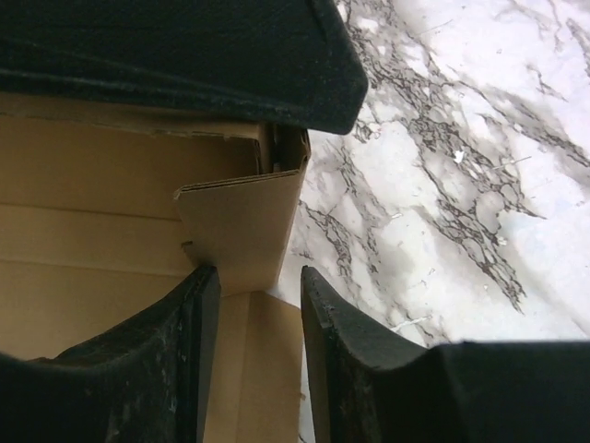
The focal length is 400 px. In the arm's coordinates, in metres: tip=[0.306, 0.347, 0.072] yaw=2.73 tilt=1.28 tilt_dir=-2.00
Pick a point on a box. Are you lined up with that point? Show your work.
Box: pixel (59, 202)
Where the gripper would land if lowered straight down: (255, 305)
Offset right in the picture ≈ -0.100 m
Offset up in the picture ≈ 0.047 m
Picture right, in the arm's axes = (cos(yaw), sin(yaw)) = (cos(2.73), sin(2.73)) = (-0.916, 0.400)
Picture up, in the arm's axes = (-sin(yaw), cos(yaw)) = (-0.400, -0.916)
Move = offset right × picture right + offset up × picture up = -0.100 × (-0.916, 0.400) + 0.047 × (-0.400, -0.916) = (0.073, -0.083) m
Target = tip + move = (0.306, 0.347) + (0.073, -0.083) = (0.379, 0.264) m
Distance to move = √(0.073² + (-0.083)²) = 0.111 m
Lined up (within 0.02 m)? 0.111 ≥ 0.02, so no
